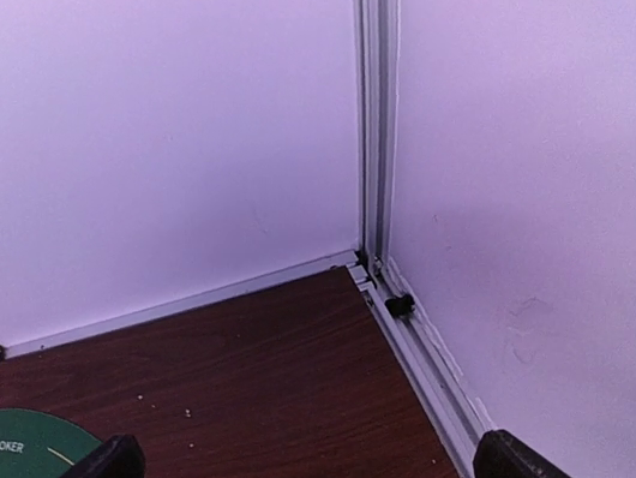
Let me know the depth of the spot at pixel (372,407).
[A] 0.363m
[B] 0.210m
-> A
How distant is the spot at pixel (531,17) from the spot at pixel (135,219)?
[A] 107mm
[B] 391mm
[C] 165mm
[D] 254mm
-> B
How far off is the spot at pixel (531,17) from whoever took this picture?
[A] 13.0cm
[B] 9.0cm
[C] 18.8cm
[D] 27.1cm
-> C
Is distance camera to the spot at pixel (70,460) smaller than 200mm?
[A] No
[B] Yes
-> A
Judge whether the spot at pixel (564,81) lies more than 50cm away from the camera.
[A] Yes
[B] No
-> B
